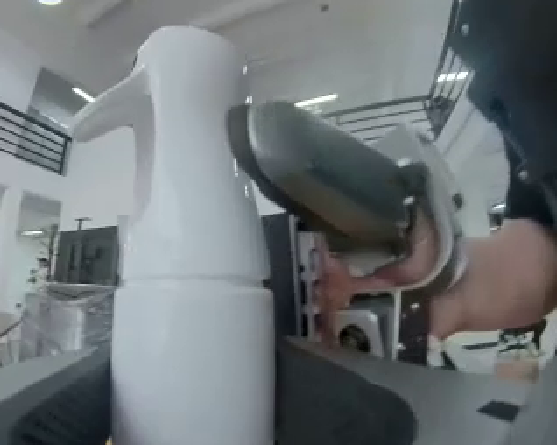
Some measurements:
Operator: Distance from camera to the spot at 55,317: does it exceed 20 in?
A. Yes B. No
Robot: A
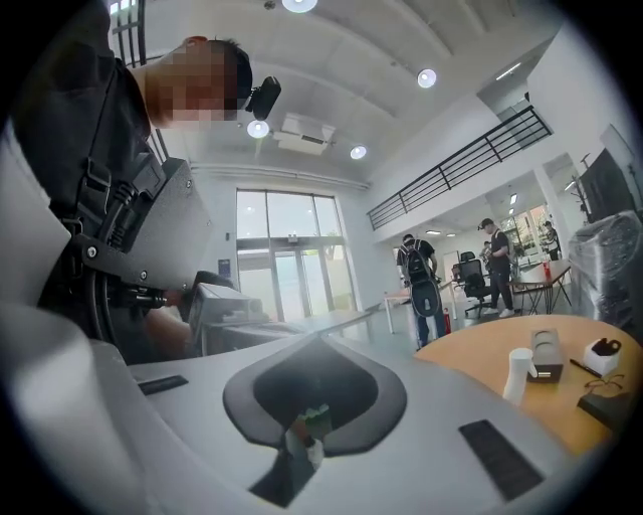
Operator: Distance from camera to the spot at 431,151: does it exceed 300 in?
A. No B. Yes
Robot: A
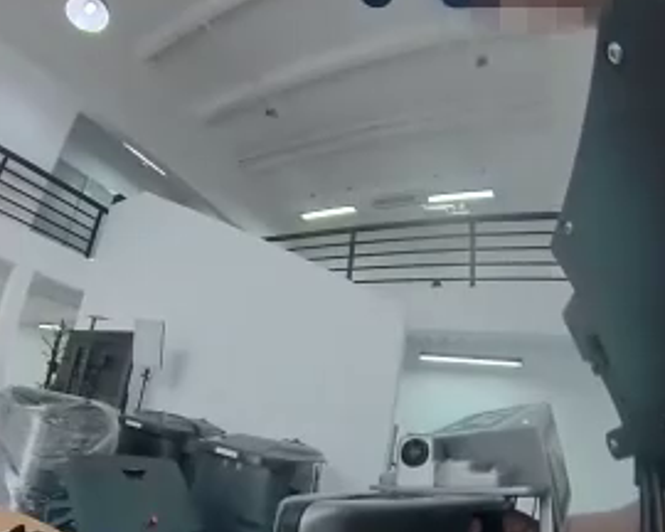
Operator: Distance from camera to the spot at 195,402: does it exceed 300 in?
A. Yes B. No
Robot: B
